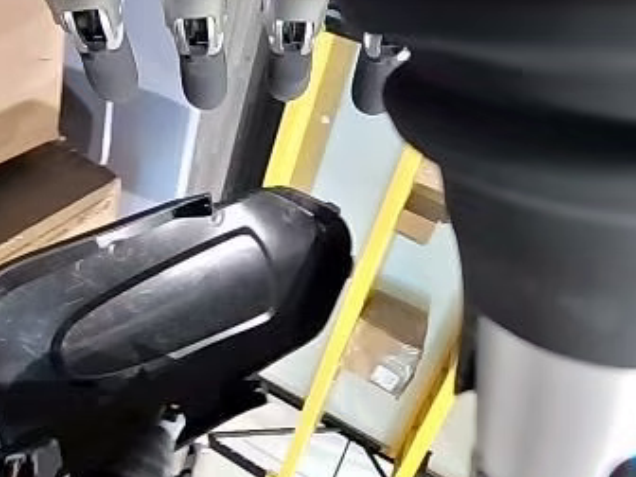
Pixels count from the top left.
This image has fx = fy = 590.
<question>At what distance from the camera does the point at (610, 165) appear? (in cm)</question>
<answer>Roughly 5.4 cm.</answer>
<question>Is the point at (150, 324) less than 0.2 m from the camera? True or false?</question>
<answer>False.</answer>
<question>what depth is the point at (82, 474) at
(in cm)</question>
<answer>Maybe 29.0 cm.</answer>
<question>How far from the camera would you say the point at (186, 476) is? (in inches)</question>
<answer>It's about 12.5 in away.</answer>
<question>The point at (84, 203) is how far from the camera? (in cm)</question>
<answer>It's 46.7 cm away.</answer>
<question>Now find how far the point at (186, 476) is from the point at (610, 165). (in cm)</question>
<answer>Roughly 31.1 cm in a straight line.</answer>
